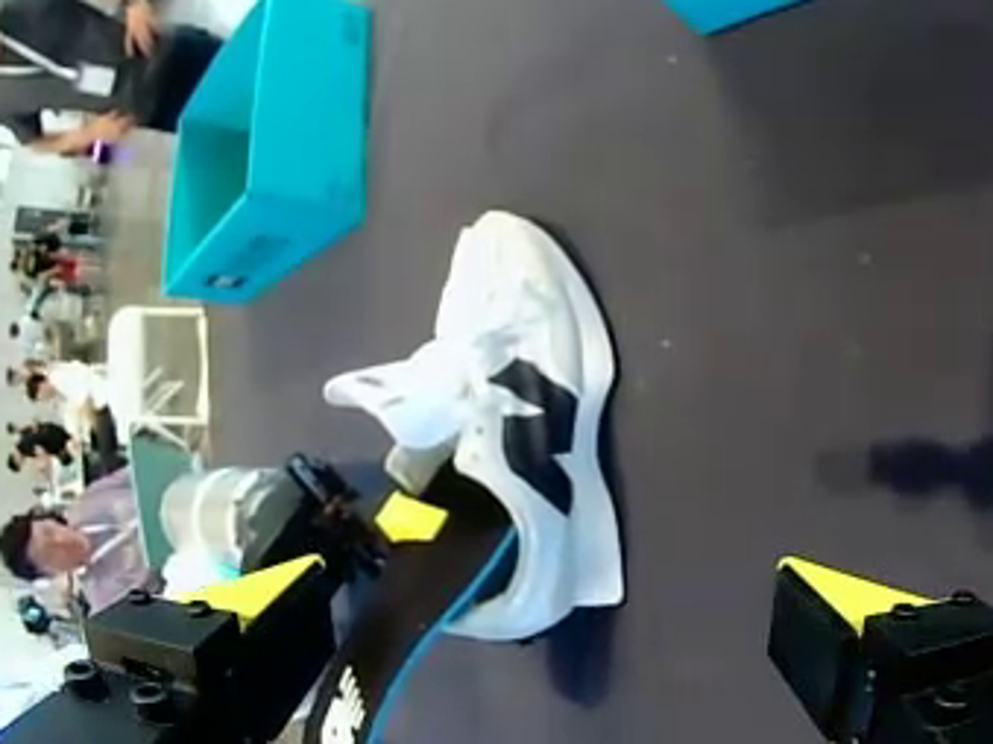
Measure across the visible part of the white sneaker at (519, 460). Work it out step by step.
Physical size ~ 22.2 cm
Endpoints: (440, 312), (598, 606)
Apparent size = sqrt((598 - 440)**2 + (606 - 312)**2) = 334 px
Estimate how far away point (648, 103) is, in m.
0.397
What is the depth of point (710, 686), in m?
0.343
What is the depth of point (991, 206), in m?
0.252
